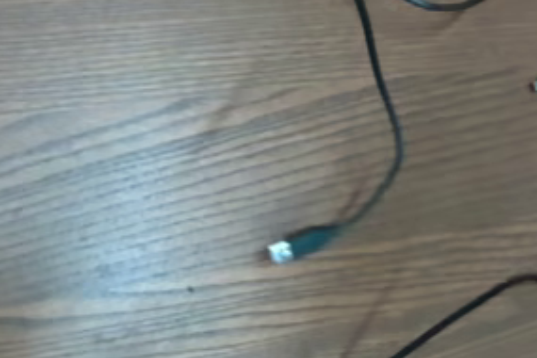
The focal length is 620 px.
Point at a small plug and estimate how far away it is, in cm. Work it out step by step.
Pixel: (309, 240)
Edges: (269, 258), (338, 227)
Span in pixels = √((338 − 269)² + (258 − 227)²) = 76 px
True span ≈ 5.6 cm
Depth = focal length × true span ÷ span in pixels = 620 × 5.6 ÷ 76 = 45.7 cm
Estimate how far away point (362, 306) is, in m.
0.441
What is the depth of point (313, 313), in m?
0.431
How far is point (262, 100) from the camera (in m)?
0.432
